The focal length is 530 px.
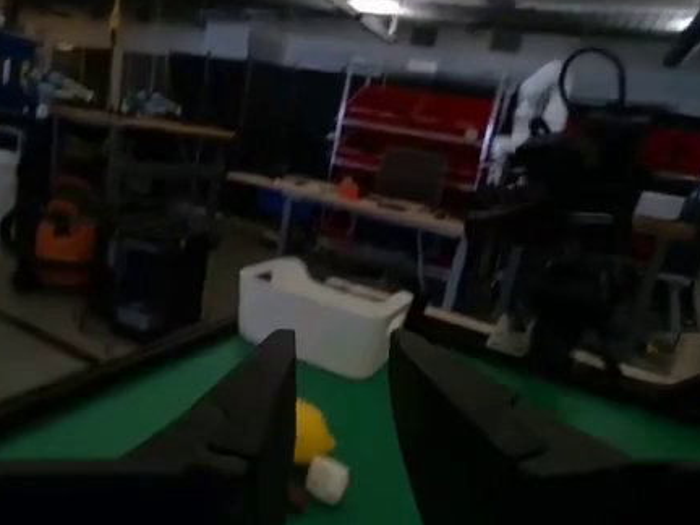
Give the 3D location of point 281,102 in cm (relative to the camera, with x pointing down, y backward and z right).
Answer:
(-116.2, -379.5, -50.7)

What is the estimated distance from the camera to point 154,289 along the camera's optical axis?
2299 mm

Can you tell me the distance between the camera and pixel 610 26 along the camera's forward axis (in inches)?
143.54

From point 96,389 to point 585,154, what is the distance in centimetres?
54.4

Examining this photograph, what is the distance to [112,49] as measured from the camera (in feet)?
12.694

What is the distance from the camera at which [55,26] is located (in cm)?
392.5

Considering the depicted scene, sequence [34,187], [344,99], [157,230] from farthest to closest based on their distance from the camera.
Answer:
1. [344,99]
2. [34,187]
3. [157,230]

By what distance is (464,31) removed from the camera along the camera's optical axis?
3776 millimetres

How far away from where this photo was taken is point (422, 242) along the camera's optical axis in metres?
3.221

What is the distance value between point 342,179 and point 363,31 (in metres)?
1.178

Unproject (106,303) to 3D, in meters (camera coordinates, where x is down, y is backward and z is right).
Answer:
(0.197, -2.403, -1.166)

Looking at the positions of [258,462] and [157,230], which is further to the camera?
[157,230]

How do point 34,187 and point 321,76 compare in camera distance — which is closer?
point 34,187

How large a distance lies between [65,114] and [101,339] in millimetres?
1879

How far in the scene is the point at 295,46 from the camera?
391.3 cm

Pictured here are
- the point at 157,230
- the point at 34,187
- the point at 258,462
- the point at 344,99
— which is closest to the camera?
the point at 258,462

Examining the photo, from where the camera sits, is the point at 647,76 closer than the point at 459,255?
No

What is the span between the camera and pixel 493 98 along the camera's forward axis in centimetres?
348.4

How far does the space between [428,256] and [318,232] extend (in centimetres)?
79.0

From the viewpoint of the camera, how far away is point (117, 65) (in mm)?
3919

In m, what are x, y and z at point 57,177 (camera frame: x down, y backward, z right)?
(-0.509, -2.968, -1.744)

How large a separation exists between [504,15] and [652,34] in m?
0.944

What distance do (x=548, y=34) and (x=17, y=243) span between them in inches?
141.95
